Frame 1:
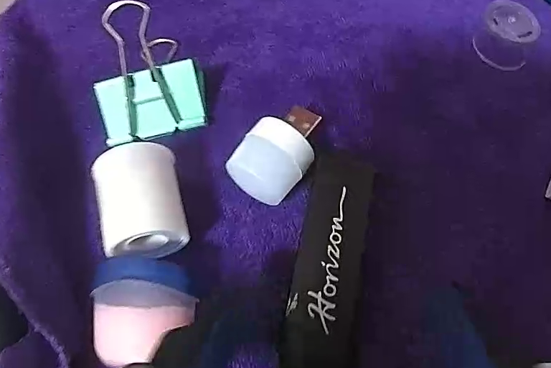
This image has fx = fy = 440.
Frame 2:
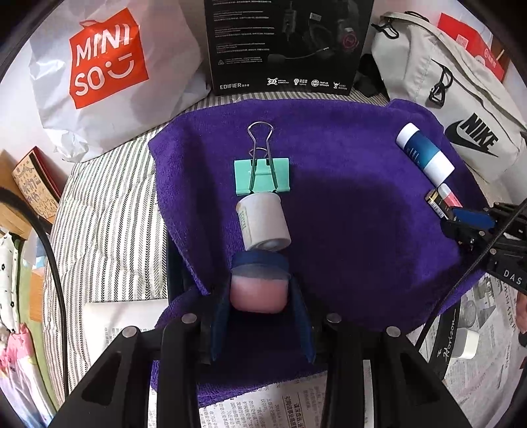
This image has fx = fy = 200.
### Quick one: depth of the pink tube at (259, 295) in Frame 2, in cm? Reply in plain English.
Relative to the camera, the pink tube at (259, 295) in Frame 2 sits at a depth of 10.8 centimeters.

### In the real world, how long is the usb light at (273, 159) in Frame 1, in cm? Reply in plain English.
The longest visible dimension of the usb light at (273, 159) in Frame 1 is 3.7 centimeters.

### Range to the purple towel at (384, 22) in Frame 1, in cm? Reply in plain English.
The purple towel at (384, 22) in Frame 1 is at a depth of 19.0 centimeters.

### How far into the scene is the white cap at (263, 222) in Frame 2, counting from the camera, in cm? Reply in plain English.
The depth at the white cap at (263, 222) in Frame 2 is 11.6 centimeters.

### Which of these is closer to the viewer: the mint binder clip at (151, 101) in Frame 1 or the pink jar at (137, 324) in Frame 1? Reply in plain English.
In the depth comparison of the mint binder clip at (151, 101) in Frame 1 and the pink jar at (137, 324) in Frame 1, the closer one is the pink jar.

